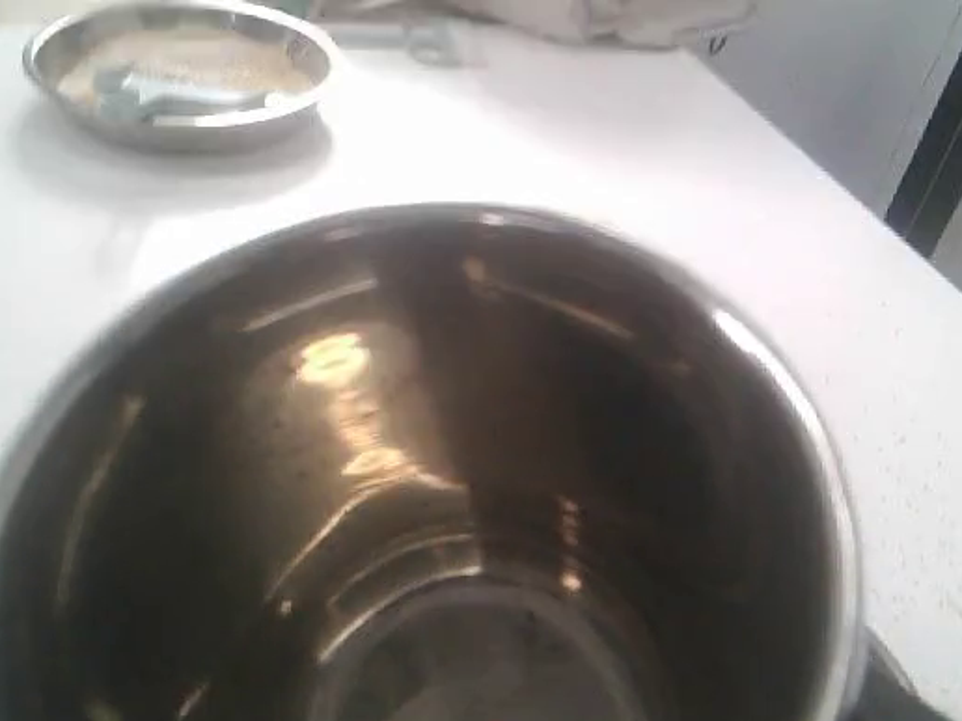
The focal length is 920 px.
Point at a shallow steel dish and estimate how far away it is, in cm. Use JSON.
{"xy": [179, 73], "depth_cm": 72.4}
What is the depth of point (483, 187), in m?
0.68
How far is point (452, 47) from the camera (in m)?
0.86
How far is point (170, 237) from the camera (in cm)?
59.5
